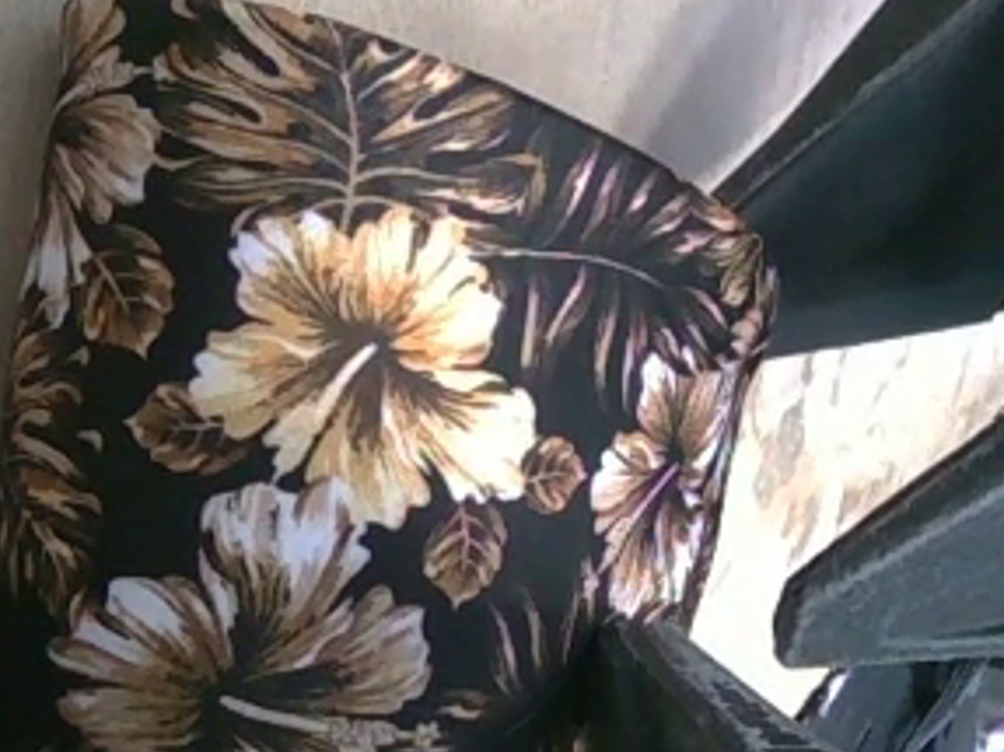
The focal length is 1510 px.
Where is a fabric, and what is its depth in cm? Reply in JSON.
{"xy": [386, 355], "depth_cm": 11.7}
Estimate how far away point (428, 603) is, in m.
0.119
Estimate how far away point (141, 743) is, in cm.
11.8
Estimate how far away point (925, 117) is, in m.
0.206
